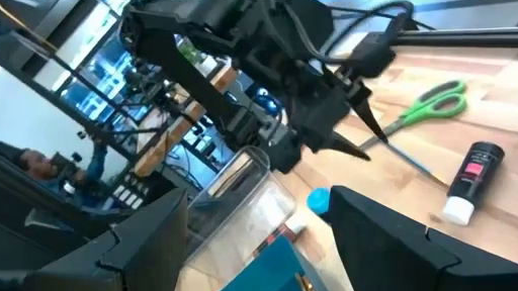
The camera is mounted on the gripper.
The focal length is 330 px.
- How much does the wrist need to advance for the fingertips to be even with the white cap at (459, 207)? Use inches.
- Something like 9 inches.
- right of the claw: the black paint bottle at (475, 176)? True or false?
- True.
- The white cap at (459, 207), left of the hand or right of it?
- From what I can see, right.
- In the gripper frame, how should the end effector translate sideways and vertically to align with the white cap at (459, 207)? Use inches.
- It's 9 inches right and 5 inches down in the gripper's frame.
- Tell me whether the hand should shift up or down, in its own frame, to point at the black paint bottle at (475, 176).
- It's down in the gripper's frame.
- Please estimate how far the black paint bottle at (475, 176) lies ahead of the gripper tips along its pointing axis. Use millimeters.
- Around 238 millimeters to go.
